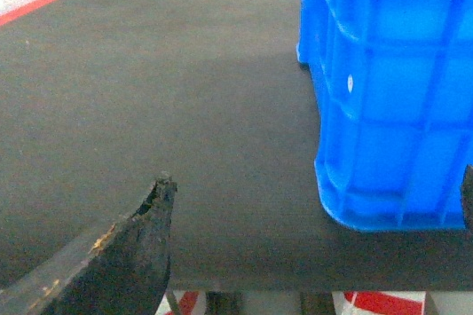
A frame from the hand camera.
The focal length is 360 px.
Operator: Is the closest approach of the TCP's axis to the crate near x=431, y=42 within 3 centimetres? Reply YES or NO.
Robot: NO
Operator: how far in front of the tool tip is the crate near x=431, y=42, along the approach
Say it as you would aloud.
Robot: nine centimetres
